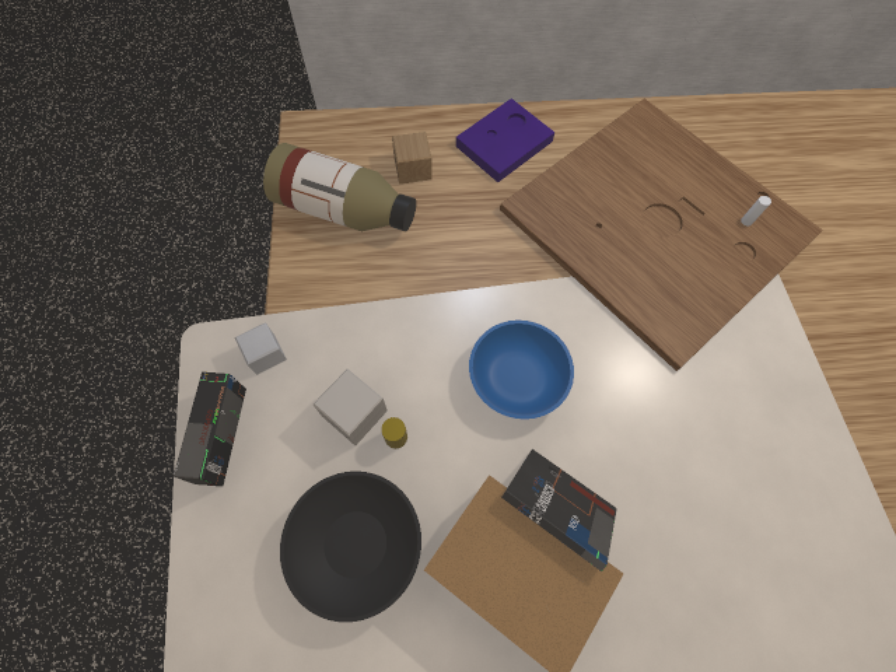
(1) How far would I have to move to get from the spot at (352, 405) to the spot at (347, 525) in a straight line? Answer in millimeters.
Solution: 86 millimeters
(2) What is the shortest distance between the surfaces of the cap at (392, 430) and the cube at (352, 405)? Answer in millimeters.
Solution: 10 millimeters
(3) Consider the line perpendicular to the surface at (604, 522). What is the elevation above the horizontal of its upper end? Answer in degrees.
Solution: 40°
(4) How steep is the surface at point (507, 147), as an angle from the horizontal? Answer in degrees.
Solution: 0°
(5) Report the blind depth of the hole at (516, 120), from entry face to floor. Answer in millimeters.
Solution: 4 millimeters
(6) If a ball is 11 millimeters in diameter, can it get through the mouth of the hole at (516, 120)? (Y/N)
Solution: Y
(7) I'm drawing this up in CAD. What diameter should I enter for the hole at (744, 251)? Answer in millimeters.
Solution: 20 millimeters
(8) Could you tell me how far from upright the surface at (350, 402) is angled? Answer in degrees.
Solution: 90°
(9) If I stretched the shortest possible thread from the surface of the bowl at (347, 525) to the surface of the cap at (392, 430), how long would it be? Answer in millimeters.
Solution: 25 millimeters
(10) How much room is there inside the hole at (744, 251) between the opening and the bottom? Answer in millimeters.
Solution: 4 millimeters
